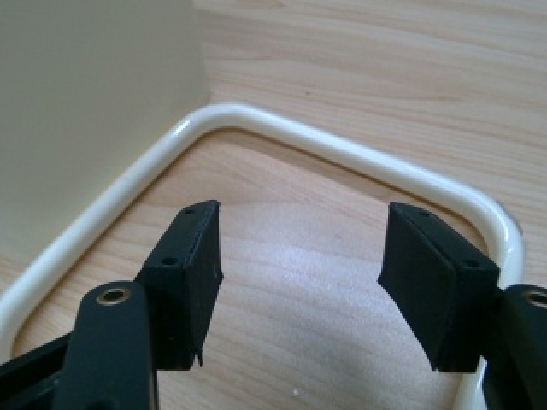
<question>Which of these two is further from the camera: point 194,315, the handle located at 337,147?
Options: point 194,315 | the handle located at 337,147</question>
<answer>the handle located at 337,147</answer>
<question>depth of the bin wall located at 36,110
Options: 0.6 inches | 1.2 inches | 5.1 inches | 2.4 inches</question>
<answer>5.1 inches</answer>
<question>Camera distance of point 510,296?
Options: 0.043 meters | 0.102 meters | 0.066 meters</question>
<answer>0.066 meters</answer>
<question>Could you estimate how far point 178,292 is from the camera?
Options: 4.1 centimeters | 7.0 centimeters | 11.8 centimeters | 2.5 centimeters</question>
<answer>7.0 centimeters</answer>
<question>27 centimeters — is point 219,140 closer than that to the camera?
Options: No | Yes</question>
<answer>Yes</answer>
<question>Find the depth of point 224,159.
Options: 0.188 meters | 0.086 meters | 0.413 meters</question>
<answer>0.188 meters</answer>
